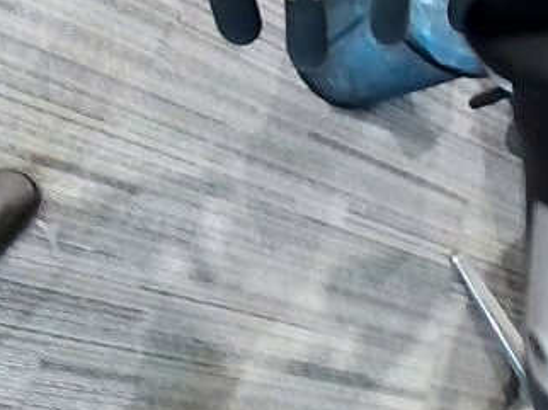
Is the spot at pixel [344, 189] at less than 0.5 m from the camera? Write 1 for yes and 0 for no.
0
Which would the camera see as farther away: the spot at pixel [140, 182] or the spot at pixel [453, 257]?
The spot at pixel [453, 257]
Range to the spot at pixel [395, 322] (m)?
0.679 m
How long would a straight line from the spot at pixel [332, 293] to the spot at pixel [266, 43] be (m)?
0.321 m
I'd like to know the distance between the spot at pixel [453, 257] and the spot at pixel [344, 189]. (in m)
0.197 m
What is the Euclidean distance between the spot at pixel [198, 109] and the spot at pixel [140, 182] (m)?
0.102 m
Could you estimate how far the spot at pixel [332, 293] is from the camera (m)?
0.650 m
